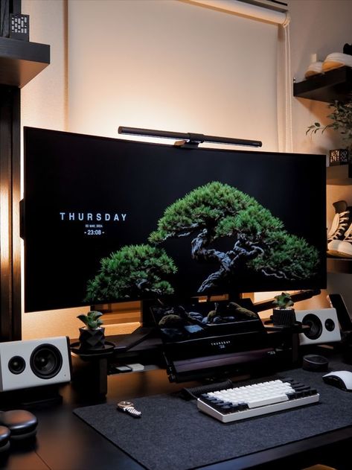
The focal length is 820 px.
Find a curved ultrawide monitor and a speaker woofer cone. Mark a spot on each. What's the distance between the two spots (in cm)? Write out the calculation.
Curved ultrawide monitor: at (166, 221), depth ≈ 224.9 cm
Speaker woofer cone: at (46, 361), depth ≈ 203.4 cm
Difference in the image plane ≈ 45.8 cm
Depth difference = 224.9 - 203.4 = 21.5 cm
Distance = √(difference in the image plane² + depth difference²) = √(45.8² + 21.5²) = 50.6 cm
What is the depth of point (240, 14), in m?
2.74
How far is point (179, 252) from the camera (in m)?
2.28
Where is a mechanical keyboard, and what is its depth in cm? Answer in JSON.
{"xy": [257, 398], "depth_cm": 192.9}
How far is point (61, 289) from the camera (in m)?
2.08
